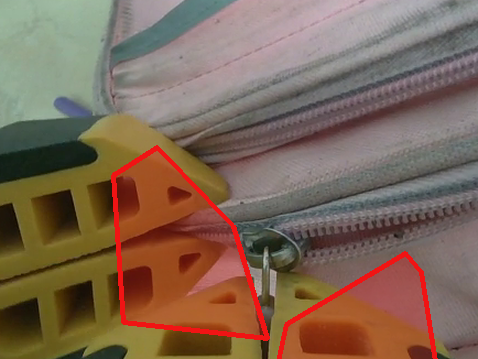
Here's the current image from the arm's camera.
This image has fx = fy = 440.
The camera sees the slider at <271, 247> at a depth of 9.6 cm.
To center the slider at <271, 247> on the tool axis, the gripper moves 0.1 cm to the right and 0.8 cm up.
